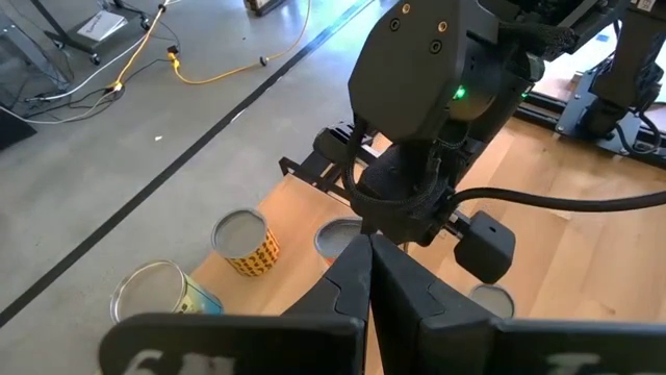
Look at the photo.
gripper aperture needed for the can at (244, 241) in centimeters?
I'd say 5.9 cm.
how long the can at (244, 241) is in centimeters?
It's about 8.3 cm long.
